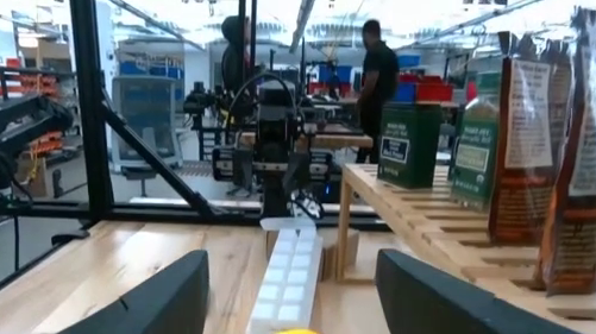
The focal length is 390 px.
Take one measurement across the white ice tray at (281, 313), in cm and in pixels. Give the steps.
Physical size ~ 6.2 cm
Opposite edges: (264, 278), (314, 293)
Apparent size = sqrt((314 - 264)**2 + (293 - 278)**2) = 52 px
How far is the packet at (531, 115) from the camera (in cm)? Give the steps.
Physical size ~ 12.1 cm
Opposite edges: (525, 244), (536, 38)
Apparent size = sqrt((536 - 525)**2 + (244 - 38)**2) = 206 px
Distance from the camera = focal length * physical size / apparent size = 390 * 12.1 / 206 = 22.9 cm
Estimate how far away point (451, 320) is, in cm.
7.3
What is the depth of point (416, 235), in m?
0.27
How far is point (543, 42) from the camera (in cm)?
21.6
